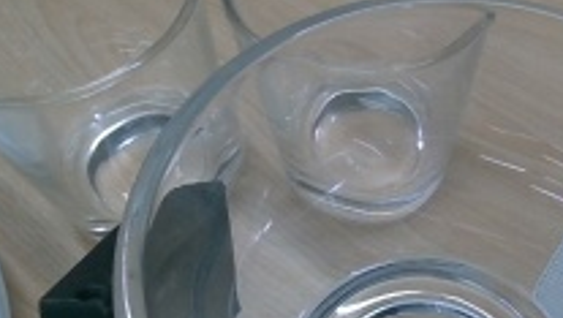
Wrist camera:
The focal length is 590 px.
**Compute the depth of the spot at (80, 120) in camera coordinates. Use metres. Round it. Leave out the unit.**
0.15

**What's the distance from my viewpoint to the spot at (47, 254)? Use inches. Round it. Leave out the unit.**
9

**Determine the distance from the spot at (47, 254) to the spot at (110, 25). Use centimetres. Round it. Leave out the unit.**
8

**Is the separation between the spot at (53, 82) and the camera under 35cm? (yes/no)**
yes

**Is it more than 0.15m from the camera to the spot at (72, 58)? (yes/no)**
yes

